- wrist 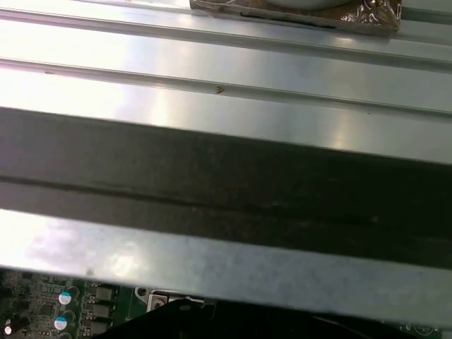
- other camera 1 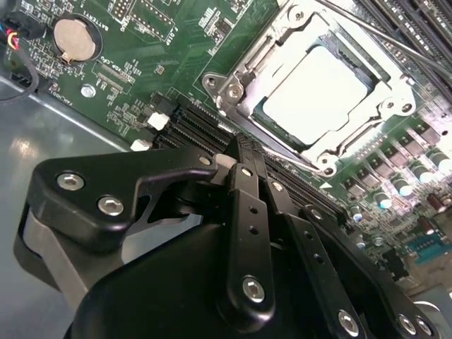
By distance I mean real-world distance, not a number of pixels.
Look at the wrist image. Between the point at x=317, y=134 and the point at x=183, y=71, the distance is 11.3 centimetres.
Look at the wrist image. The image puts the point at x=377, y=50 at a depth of 21.4 centimetres.
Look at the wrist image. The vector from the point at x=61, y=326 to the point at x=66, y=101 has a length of 15.6 centimetres.
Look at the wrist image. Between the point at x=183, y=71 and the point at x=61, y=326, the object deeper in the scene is the point at x=183, y=71.
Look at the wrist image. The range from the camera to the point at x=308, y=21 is 21.2 centimetres.
